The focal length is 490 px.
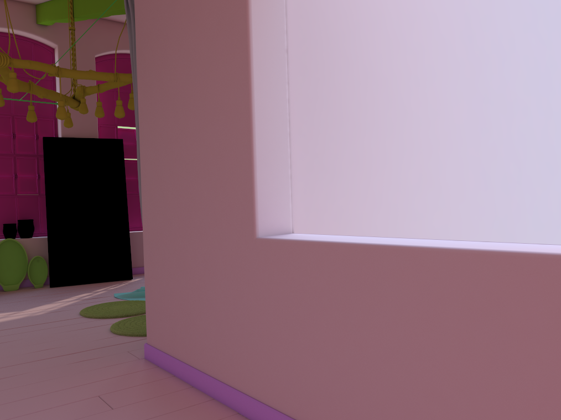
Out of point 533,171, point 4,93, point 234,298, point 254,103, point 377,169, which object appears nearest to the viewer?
point 254,103

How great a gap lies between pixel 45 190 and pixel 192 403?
5.49 meters

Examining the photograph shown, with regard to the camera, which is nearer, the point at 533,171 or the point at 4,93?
the point at 533,171

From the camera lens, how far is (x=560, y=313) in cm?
130

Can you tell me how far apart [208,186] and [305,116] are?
669 millimetres

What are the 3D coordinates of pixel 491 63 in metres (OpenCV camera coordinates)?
(1.68, -1.17, 3.92)

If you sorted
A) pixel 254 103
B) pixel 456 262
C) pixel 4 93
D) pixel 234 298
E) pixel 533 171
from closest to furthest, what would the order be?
1. pixel 456 262
2. pixel 254 103
3. pixel 234 298
4. pixel 533 171
5. pixel 4 93

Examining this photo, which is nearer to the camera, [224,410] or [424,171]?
[224,410]

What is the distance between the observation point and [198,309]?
289 cm

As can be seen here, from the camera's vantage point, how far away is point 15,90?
4.25 metres

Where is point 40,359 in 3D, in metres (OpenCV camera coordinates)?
(-1.76, 1.10, 3.58)

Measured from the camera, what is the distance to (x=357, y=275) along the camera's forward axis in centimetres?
188

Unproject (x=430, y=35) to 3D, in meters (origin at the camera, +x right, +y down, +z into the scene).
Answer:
(1.05, -1.21, 3.43)

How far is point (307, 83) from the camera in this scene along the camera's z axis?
8.95 feet

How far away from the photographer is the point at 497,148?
3.98 m

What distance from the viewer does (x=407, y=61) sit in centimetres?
327

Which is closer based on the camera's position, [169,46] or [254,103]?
[254,103]

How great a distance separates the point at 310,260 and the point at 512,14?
10.8 ft

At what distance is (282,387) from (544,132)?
360 cm

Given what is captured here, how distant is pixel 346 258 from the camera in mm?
1924

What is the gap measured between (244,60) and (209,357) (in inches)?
65.0

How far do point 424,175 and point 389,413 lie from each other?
1969mm

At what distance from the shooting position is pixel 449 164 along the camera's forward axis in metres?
3.56
